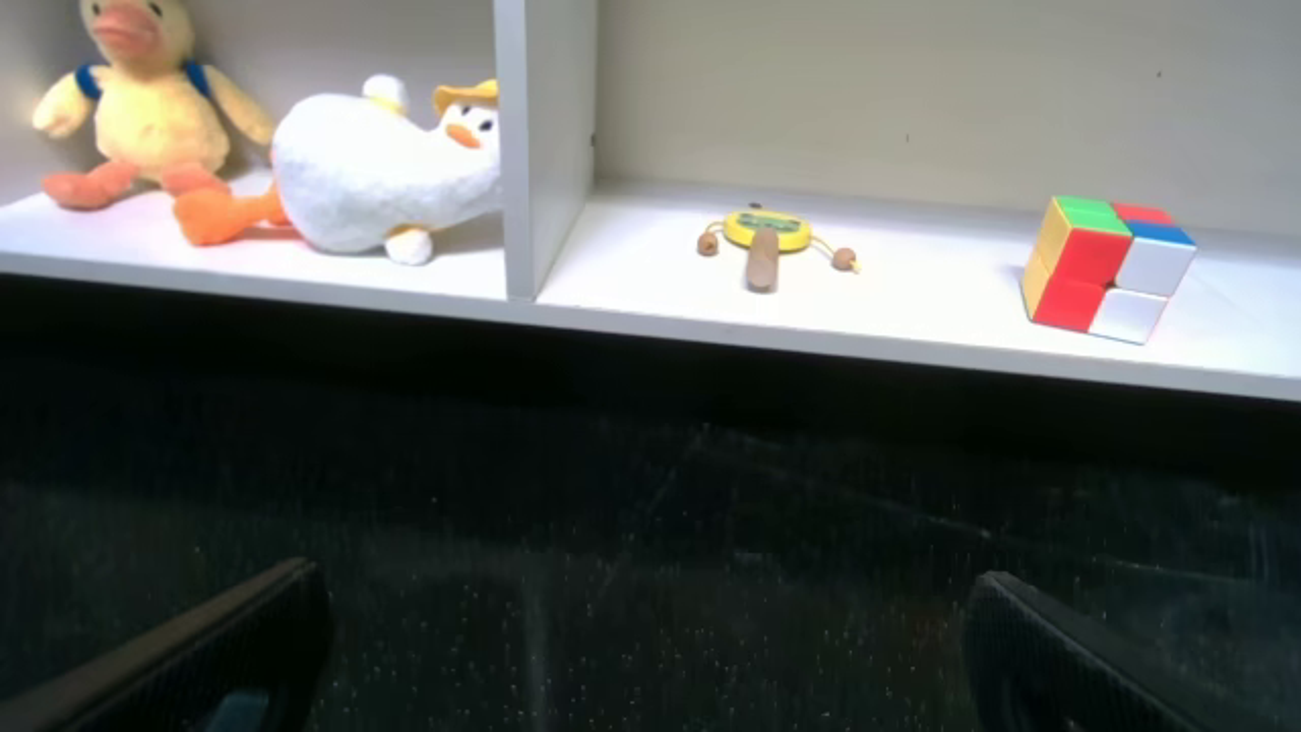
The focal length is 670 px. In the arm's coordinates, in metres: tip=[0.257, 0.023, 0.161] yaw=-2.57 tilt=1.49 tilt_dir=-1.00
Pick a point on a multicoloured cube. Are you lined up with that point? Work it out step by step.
Multicoloured cube: pixel (1112, 255)
Going straight down, the gripper lands: below the image
Gap right in the image: about 0.201 m
Gap up in the image: about 0.209 m
Image right, in the arm's axes = (cos(yaw), sin(yaw)) = (cos(-2.57), sin(-2.57)) = (-0.841, -0.541)
Image up, in the arm's axes = (-sin(yaw), cos(yaw)) = (0.541, -0.841)
Move = gap right * image right + gap up * image up = 0.201 * (-0.841, -0.541) + 0.209 * (0.541, -0.841) = (-0.056, -0.285) m
Goal = tip + move = (0.257, 0.023) + (-0.056, -0.285) = (0.201, -0.262) m
Distance to move = sqrt((-0.056)^2 + (-0.285)^2) = 0.290 m
Lined up (within 0.02 m)? 0.290 >= 0.02, so no
